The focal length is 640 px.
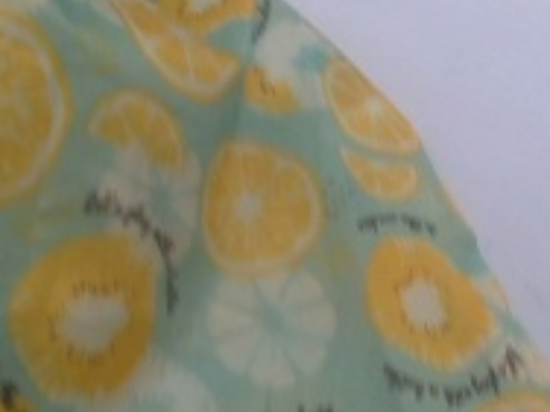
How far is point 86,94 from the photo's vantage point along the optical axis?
0.590 feet

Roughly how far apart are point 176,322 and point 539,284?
5.21 inches

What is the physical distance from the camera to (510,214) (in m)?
0.261

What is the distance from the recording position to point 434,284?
23.3 cm

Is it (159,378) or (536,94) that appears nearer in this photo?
(159,378)

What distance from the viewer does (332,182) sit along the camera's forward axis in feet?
0.832

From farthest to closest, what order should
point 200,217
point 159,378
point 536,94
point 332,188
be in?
point 536,94
point 332,188
point 200,217
point 159,378

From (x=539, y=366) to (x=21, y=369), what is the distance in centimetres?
16.3

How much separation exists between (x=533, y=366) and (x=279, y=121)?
0.127 meters

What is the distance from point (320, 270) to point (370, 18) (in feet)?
0.530

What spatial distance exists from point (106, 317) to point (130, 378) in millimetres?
23

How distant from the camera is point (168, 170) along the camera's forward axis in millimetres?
198

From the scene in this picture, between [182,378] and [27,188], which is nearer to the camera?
[27,188]

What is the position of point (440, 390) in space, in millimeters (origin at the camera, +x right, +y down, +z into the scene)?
(52, 59, 210)

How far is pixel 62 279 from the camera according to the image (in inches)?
6.75

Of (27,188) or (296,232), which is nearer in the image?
(27,188)

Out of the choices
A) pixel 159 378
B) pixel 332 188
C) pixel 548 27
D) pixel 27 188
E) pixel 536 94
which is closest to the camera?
pixel 27 188

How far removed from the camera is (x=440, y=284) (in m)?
0.233

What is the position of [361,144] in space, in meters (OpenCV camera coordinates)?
(0.034, -0.025, 0.267)

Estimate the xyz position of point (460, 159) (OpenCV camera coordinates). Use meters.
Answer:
(0.076, -0.019, 0.277)

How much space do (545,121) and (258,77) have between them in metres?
0.130

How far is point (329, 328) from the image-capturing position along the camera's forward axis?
22.0 centimetres

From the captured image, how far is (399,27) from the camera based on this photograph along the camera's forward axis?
33.4cm
